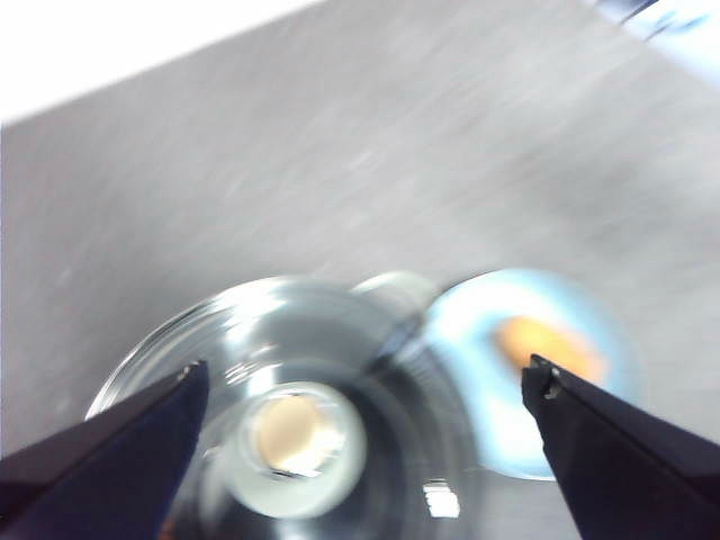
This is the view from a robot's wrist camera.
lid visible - Yes
